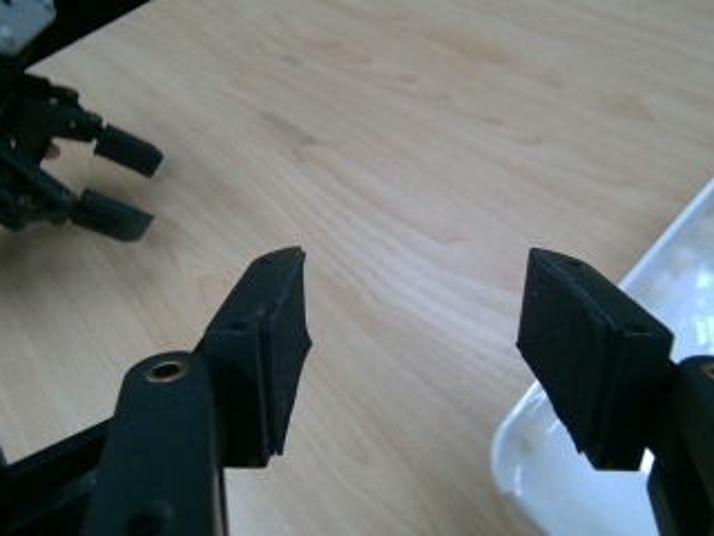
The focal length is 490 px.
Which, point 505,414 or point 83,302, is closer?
point 505,414

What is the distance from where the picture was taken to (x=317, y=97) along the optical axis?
390 millimetres

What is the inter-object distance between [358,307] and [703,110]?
26.8 cm

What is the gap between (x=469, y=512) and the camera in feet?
0.693

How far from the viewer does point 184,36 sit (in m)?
0.474

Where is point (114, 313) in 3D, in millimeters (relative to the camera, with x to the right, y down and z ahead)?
(-149, 28, 303)

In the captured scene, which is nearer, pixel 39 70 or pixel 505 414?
pixel 505 414

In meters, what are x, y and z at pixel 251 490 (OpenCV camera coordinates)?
(-0.050, 0.106, 0.232)

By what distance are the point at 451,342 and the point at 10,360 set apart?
263mm

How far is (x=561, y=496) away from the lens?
0.668 feet

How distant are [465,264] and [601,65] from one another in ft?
0.678

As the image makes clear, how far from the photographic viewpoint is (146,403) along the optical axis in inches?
2.44

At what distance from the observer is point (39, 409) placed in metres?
0.275

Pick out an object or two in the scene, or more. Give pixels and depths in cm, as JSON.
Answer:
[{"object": "white tray", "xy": [706, 255], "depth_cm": 24.8}]

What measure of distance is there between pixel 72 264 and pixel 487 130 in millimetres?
300

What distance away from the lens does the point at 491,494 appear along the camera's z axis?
214 mm

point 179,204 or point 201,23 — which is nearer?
point 179,204

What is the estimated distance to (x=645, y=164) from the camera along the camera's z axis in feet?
0.984
